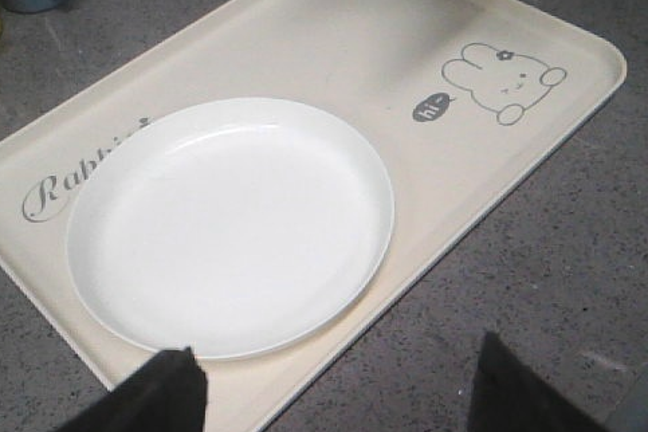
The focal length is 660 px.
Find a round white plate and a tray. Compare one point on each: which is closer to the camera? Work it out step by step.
Round white plate: at (234, 226), depth ≈ 38.4 cm
Tray: at (463, 82), depth ≈ 44.6 cm
Depths: 38.4 < 44.6
Closer: round white plate
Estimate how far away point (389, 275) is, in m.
0.359
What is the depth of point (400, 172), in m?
0.403
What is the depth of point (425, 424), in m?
0.313
